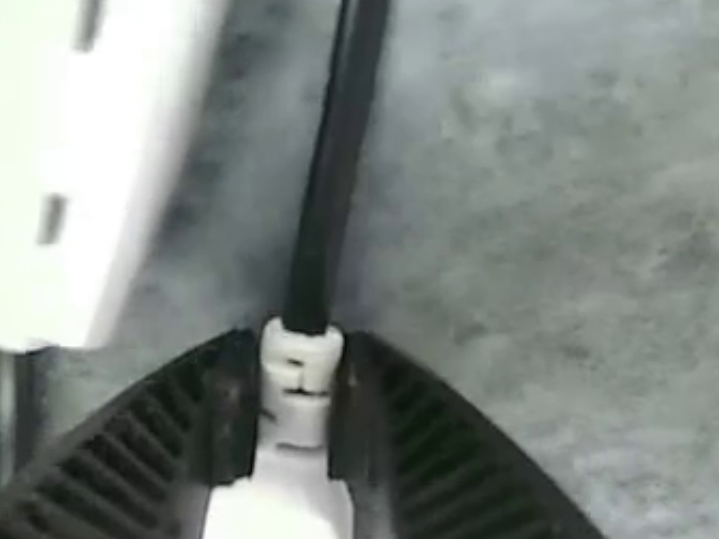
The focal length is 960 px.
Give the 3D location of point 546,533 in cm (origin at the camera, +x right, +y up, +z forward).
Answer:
(1.8, -2.5, 9.3)

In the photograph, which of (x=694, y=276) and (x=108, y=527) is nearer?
(x=108, y=527)

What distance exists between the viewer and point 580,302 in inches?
4.72

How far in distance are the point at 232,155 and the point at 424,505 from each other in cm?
4.6

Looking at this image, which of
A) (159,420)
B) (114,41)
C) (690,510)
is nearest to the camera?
(114,41)

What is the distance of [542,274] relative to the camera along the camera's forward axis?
11.9 centimetres

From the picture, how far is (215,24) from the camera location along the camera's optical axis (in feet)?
0.31

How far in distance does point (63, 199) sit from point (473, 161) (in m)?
0.05

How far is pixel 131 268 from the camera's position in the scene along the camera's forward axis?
0.339 ft

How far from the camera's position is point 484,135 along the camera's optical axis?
0.11m

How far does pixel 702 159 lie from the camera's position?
0.11 meters

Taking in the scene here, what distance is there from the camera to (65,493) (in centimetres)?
9.6

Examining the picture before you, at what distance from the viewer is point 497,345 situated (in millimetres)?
123

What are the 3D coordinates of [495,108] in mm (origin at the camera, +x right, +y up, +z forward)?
(16, 19, 111)

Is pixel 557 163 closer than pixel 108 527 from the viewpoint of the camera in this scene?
No

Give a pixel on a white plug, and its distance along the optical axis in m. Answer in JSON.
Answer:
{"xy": [274, 537], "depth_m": 0.128}

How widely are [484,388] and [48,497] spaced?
5.6 centimetres

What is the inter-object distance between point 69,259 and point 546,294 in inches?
2.24
